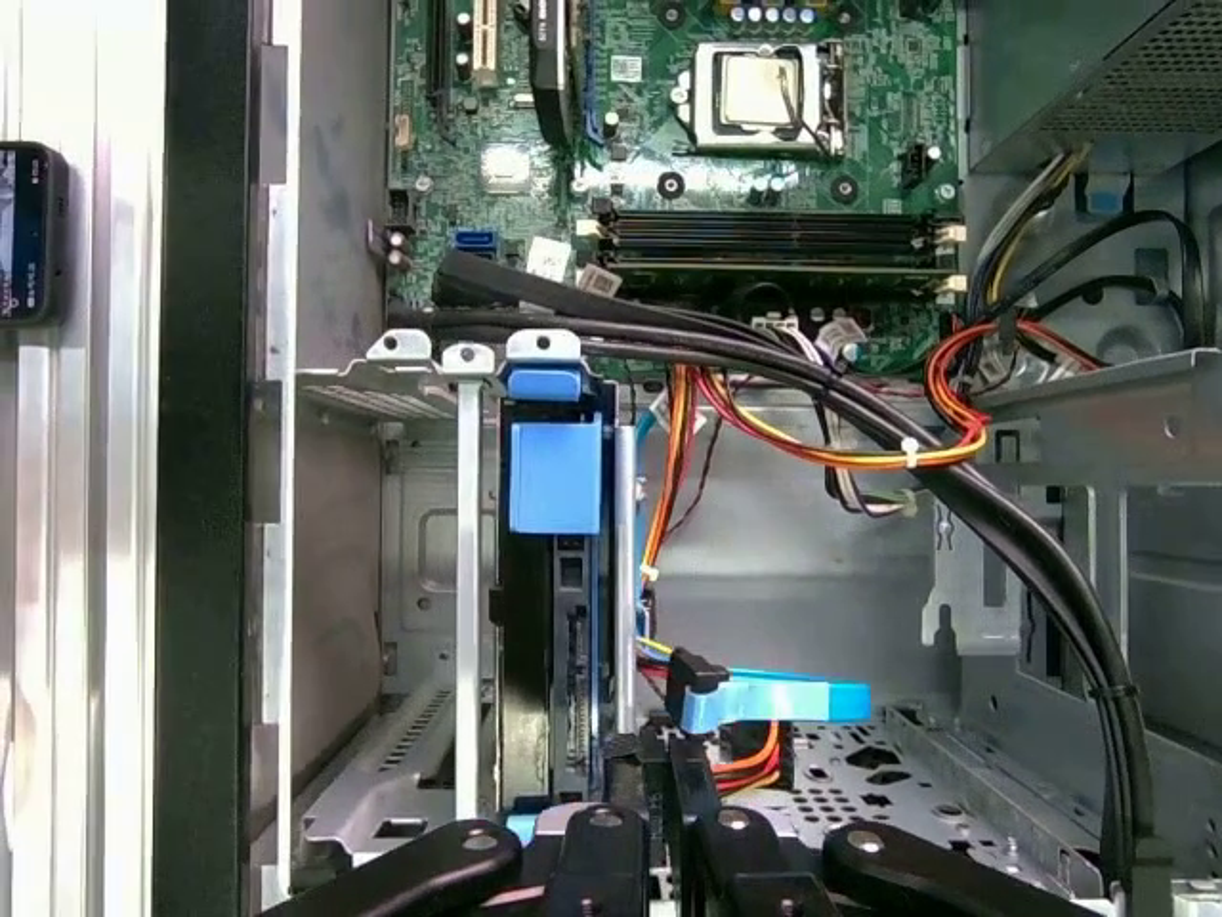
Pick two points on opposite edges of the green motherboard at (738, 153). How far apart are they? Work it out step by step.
Real size ≈ 24.4 cm
Edge pixels: (390, 153), (957, 153)
Size in the image = 957 − 390 = 567 px
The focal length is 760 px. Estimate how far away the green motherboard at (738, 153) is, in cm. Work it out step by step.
Distance = focal length × real size / size in the image = 760 × 24.4 / 567 = 32.7 cm
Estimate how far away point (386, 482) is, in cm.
32.9
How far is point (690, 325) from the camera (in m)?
0.26
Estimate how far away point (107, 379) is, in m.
0.33
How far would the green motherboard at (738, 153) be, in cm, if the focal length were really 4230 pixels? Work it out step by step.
Distance = focal length × real size / size in the image = 4230 × 24.4 / 567 = 182.0 cm
